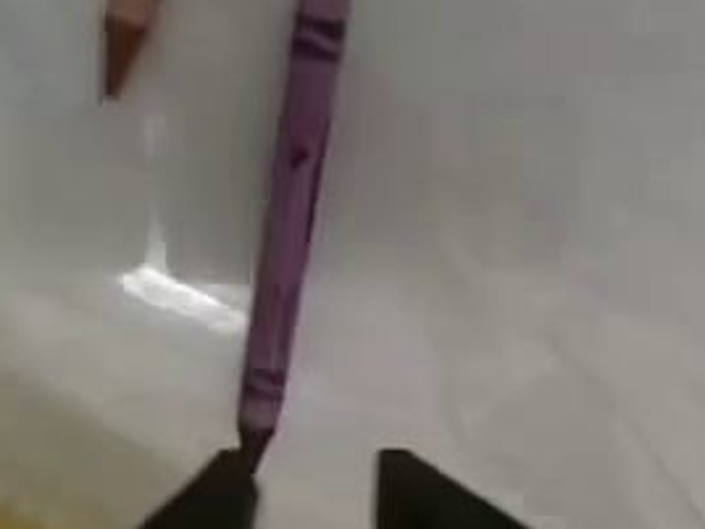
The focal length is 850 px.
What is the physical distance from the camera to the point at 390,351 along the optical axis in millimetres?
169

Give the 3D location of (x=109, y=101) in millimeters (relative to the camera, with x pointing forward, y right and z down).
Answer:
(152, -44, -29)

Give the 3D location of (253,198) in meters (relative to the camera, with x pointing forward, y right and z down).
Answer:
(0.159, -0.019, -0.012)

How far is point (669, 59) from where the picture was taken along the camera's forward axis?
6.26 inches

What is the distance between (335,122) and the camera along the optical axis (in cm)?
15.7

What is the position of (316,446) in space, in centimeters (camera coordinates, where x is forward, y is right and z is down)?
(17.4, -0.8, 3.7)

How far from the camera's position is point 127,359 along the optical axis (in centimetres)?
16.5

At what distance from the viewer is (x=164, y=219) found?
6.24 inches

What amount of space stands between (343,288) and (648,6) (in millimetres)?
71

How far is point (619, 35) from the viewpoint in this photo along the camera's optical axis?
0.516 feet

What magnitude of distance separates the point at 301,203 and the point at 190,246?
22 millimetres

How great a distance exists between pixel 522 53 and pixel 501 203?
0.026 metres

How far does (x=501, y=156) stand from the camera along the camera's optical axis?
0.529 ft

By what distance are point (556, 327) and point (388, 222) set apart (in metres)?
0.039

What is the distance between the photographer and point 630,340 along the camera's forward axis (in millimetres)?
173

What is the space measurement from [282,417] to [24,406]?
0.174ft

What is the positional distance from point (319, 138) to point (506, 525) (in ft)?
0.293

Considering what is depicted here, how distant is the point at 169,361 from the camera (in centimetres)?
16.6
